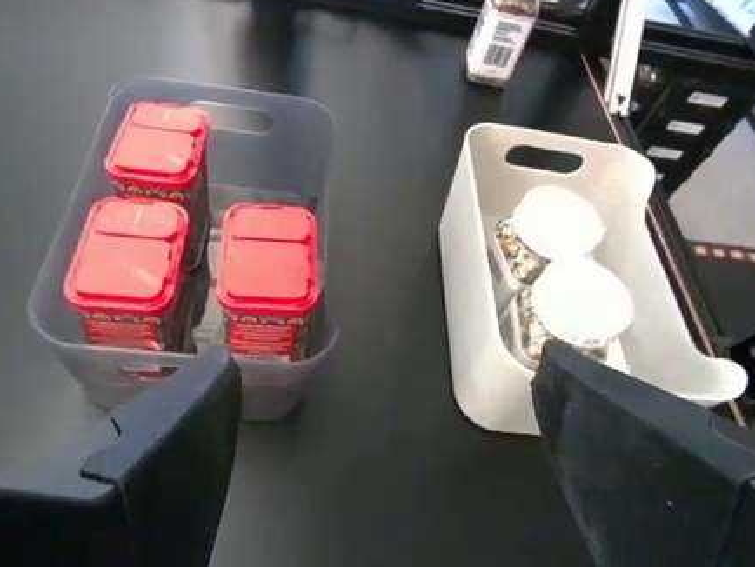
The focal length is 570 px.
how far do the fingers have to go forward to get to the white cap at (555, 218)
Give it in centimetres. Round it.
around 20 centimetres
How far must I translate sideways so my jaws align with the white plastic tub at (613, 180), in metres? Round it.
right 0.20 metres
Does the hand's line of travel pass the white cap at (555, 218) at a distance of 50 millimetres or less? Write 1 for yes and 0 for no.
0
